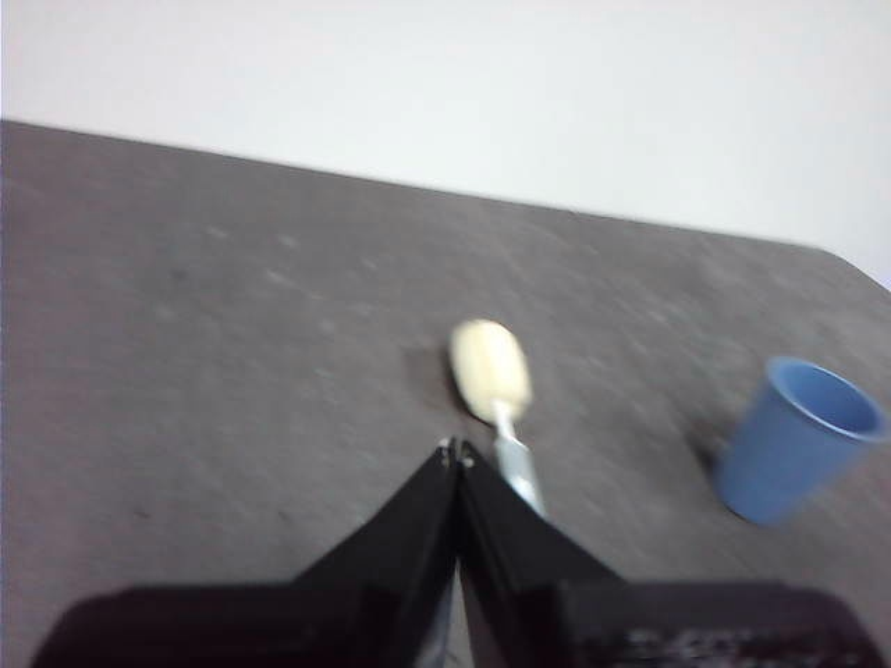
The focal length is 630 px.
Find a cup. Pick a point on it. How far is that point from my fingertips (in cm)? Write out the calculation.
Where the fingertips would meet: pixel (455, 462), depth ≈ 13.3 cm
Cup: pixel (809, 423), depth ≈ 41.3 cm
Ahead = object depth − fingertip depth = 41.3 − 13.3 = 28.0 cm
Right of the fingertips ≈ 23.0 cm
Down from the fingertips ≈ 3.1 cm
Distance = √(ahead² + right² + down²) = √(28.0² + 23.0² + 3.1²) = 36.4 cm
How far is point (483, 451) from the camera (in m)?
0.451
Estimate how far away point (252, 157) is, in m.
0.722
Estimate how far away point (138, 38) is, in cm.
61.9
